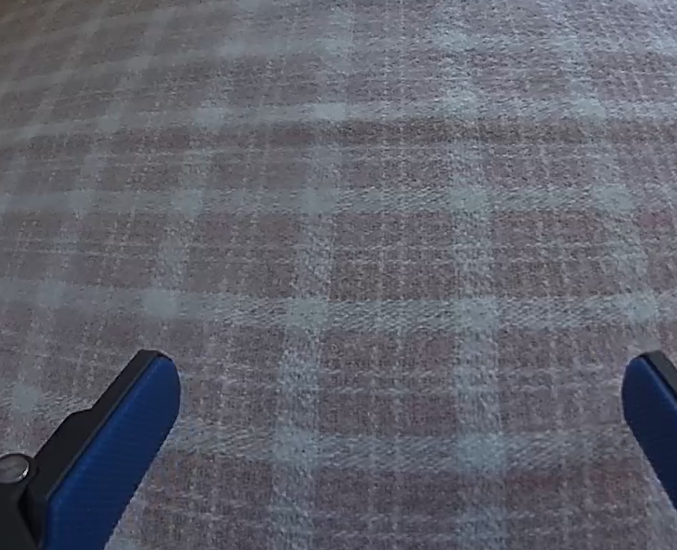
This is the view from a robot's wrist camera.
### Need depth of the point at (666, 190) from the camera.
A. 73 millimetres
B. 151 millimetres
B

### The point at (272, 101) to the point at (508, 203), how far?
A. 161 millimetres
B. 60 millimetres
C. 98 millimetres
C

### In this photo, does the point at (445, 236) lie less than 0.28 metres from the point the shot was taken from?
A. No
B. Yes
B

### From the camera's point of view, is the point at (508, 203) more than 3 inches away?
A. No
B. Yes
B

